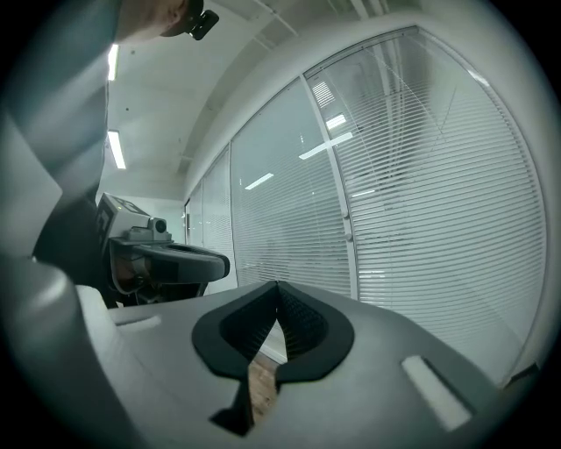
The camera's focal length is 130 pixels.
- Is the distance from the camera to point (230, 181) greater than the distance to point (190, 158)? (yes/no)
- No.
- From the camera's point of view, is point (188, 202) more than 1 m away? (yes/no)
- Yes.
- Please give distance of point (310, 323) from point (382, 235). Reply in plain English.
- Roughly 0.513 m.
- Distance to point (348, 187) exceeds distance to point (382, 235) by how much? Reply in plain English.
- It's 0.097 m deeper.
